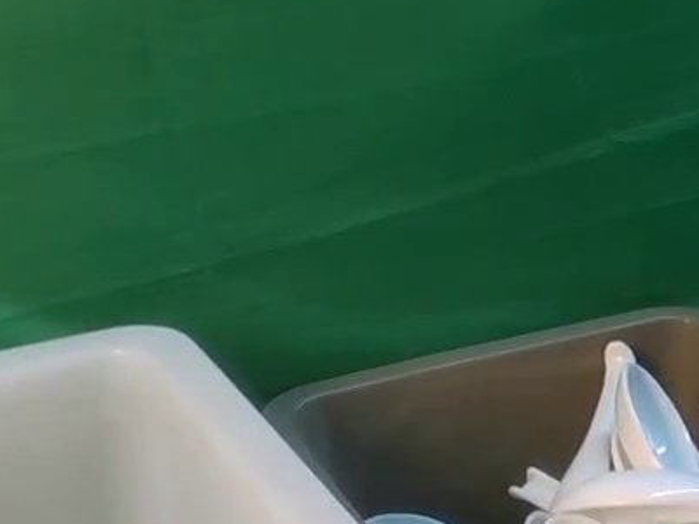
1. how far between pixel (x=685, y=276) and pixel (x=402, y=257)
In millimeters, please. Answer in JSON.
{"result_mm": 160}
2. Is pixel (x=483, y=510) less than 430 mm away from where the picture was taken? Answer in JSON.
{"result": false}
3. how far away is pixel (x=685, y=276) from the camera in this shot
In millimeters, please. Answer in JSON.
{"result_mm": 767}
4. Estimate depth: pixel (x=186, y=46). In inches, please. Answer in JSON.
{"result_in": 24.4}
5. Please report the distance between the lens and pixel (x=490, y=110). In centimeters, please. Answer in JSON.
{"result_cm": 68.7}
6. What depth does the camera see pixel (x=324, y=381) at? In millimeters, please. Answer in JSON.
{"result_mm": 691}
